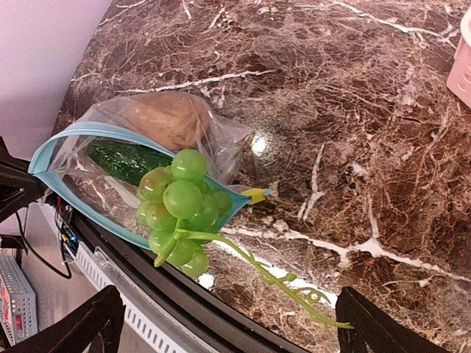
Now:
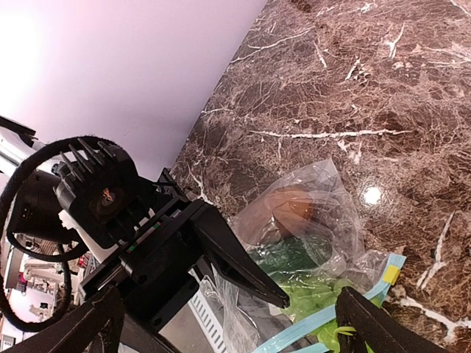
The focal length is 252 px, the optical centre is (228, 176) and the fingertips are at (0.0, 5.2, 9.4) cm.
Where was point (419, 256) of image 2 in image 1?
[295, 188]
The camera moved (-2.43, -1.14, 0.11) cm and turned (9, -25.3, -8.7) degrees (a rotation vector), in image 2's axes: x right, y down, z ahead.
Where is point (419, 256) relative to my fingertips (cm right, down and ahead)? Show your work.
In image 1: (295, 188)
Lens distortion: too large to triangulate
Depth by eye ≈ 16.8 cm
Right of the camera ≈ 16.6 cm
Down from the camera ≈ 6.9 cm
From the fingertips = (right, down, depth) - fingertips = (16.6, 6.9, 16.8) - (0.0, 5.2, 9.4) = (16.6, 1.7, 7.4) cm
Between the fingers? no
